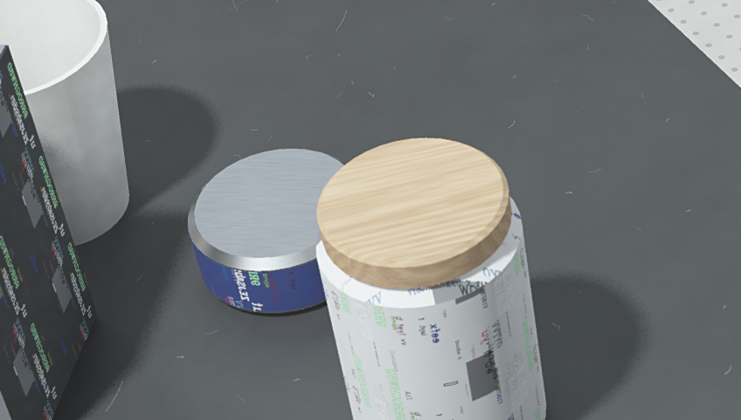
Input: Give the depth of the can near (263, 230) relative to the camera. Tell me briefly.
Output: Approximately 93.0 centimetres.
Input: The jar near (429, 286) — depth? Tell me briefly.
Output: Roughly 76.9 centimetres.
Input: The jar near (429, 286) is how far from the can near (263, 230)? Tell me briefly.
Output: Just about 17.7 centimetres.
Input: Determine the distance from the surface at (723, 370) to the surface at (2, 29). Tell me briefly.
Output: About 38.7 centimetres.
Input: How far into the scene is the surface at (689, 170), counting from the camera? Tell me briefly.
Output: I'd say 97.0 centimetres.
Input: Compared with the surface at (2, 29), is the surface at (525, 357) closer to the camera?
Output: yes
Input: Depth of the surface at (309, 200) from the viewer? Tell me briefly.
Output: 94.1 centimetres, roughly.
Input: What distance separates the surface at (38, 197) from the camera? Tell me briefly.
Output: It's roughly 88.6 centimetres from the lens.
